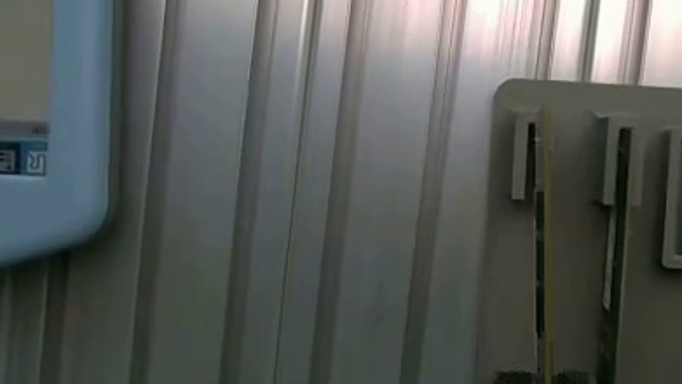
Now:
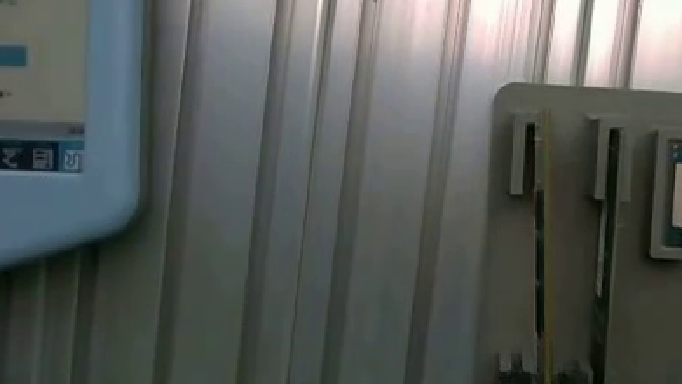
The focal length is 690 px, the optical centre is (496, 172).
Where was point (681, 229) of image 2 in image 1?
out of view
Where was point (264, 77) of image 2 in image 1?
[246, 73]
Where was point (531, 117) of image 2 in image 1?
[532, 116]
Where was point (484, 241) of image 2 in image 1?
[482, 250]
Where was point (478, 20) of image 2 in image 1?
[477, 11]
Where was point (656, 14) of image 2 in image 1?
[668, 5]
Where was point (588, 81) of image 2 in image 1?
[595, 76]
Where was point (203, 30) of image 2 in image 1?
[180, 22]
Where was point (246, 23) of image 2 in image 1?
[227, 15]
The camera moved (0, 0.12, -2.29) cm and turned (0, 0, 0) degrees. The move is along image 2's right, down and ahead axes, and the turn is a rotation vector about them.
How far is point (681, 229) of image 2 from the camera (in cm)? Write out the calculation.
Same point in image 1: out of view, so can't triangulate
Depth ≈ 30.0 cm
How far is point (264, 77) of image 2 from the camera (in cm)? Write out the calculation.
Same point in image 1: (246, 73)
Lens distortion: small
Corrected for the turn = (246, 73) rotated by (0, 0, 0) degrees = (246, 73)
Disparity in x = 246 - 264 = -18 px
Pixels from centre = 246 - 496 = -250 px
Depth = (focal length · move right - pixels from centre · move ahead) / disparity = (690 · 0 - (-250) · (-2.29)) / (-18) = (0 - 572.5) / (-18) = -572.5 / (-18) = 31.8 cm
